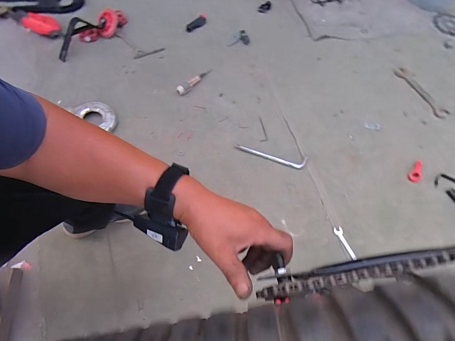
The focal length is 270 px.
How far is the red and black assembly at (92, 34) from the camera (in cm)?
110.9
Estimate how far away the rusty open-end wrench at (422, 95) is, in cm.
107.7
